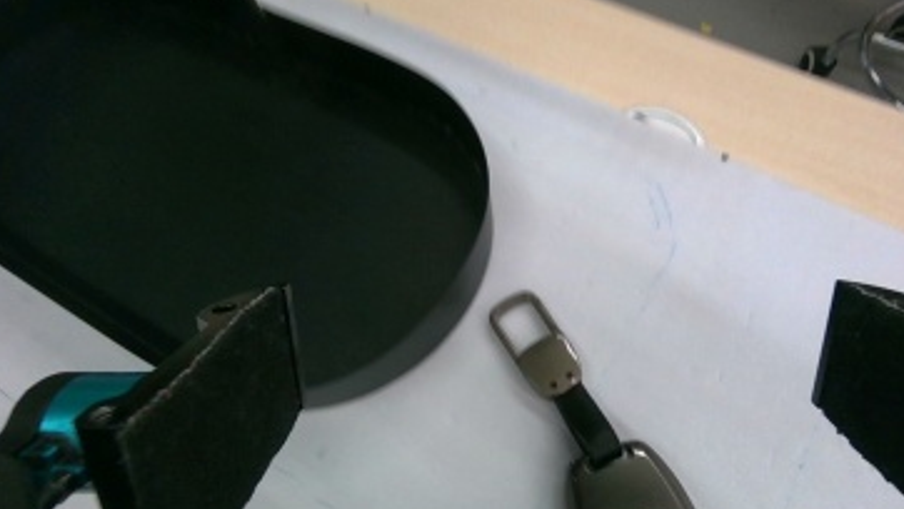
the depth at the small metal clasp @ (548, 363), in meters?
0.197 m.

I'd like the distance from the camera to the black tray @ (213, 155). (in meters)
0.255 m.

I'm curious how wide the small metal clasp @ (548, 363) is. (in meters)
0.020 m.

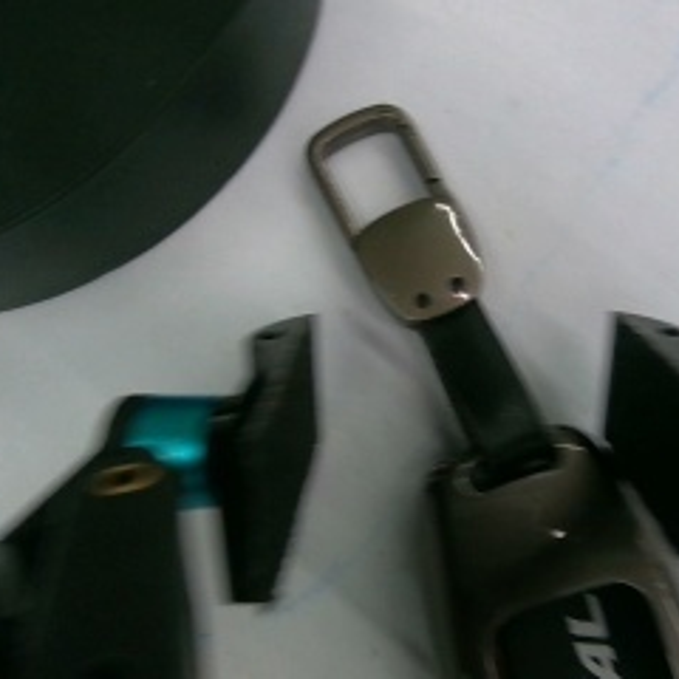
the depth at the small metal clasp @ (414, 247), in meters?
0.109 m.

